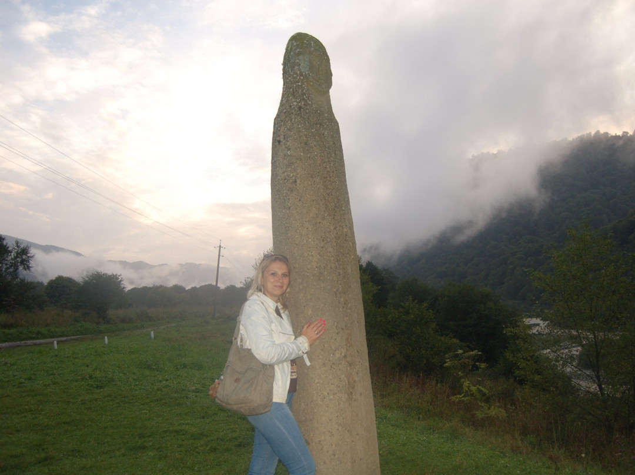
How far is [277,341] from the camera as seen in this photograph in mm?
2893

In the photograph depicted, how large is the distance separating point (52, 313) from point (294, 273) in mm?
34498

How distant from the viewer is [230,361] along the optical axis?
2.75 m

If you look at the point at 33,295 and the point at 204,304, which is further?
the point at 204,304

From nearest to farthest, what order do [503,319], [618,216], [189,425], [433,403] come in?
[189,425] < [433,403] < [503,319] < [618,216]

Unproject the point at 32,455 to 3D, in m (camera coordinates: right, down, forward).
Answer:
(-3.60, 2.76, 5.14)

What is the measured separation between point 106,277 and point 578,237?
133 feet

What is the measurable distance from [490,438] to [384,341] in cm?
1600

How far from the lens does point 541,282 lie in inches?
450

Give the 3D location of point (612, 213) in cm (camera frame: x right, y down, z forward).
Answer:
(4817, -389, 6644)

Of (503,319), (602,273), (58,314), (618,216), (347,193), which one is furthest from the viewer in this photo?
(618,216)

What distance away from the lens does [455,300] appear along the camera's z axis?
42531 millimetres

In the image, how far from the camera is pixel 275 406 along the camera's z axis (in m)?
2.75

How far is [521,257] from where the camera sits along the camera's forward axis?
6500 centimetres

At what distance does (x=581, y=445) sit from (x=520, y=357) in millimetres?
4406

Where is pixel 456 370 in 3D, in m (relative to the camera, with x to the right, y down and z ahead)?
(5.31, 5.08, 15.52)

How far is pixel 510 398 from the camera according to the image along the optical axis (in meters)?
12.3

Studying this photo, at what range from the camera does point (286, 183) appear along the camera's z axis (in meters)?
3.78

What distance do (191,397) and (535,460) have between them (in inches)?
254

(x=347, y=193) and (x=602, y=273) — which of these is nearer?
(x=347, y=193)

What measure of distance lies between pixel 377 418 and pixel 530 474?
2.82 metres

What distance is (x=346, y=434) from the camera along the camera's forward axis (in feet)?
11.0

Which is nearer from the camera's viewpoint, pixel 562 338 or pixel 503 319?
pixel 562 338
